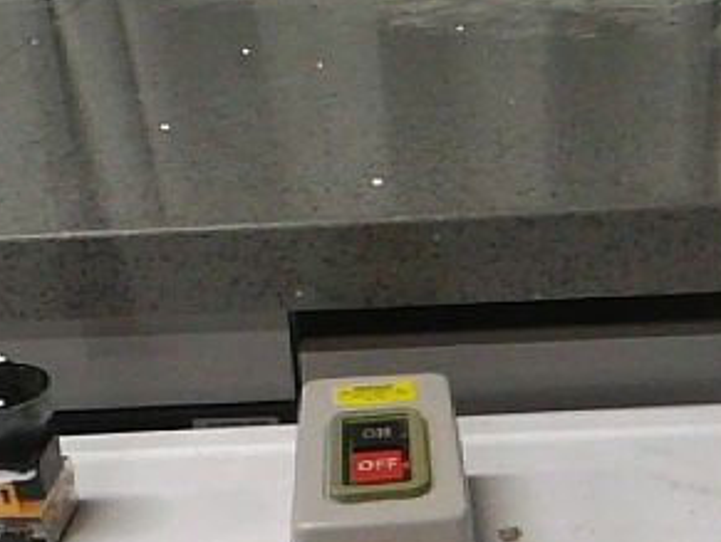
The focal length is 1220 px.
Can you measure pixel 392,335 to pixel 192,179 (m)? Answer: The distance is about 0.12 metres.
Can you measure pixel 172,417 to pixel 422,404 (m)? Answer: The distance is about 0.15 metres.
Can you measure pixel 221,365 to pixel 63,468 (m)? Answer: The distance is about 0.10 metres.
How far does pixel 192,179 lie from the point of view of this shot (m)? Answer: Roughly 0.56 metres.
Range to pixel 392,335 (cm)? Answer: 53 centimetres.
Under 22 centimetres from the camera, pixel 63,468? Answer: no
